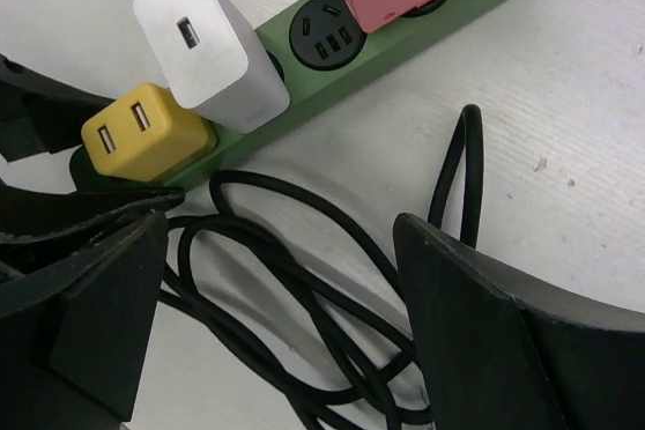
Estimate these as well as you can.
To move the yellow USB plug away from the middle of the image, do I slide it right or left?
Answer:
left
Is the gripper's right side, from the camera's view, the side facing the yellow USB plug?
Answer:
no
